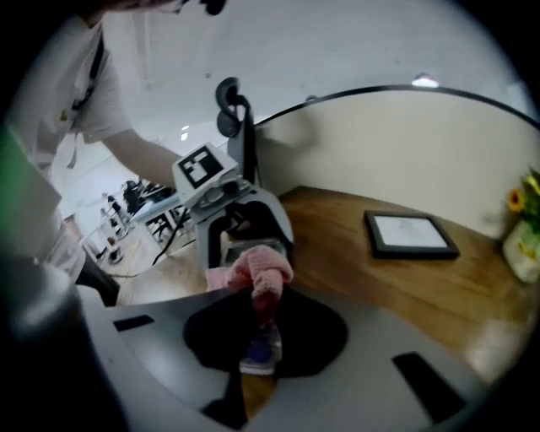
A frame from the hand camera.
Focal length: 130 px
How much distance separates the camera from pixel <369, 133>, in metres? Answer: I'd estimate 0.222 metres.
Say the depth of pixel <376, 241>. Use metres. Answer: Estimated at 0.151 metres.
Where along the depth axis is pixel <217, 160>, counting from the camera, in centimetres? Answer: 16.6 centimetres, roughly.
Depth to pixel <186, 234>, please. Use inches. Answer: Estimated at 68.6 inches.
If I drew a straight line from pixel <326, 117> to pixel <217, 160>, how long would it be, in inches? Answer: It comes to 12.6 inches.
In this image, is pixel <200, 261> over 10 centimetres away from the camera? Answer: Yes.
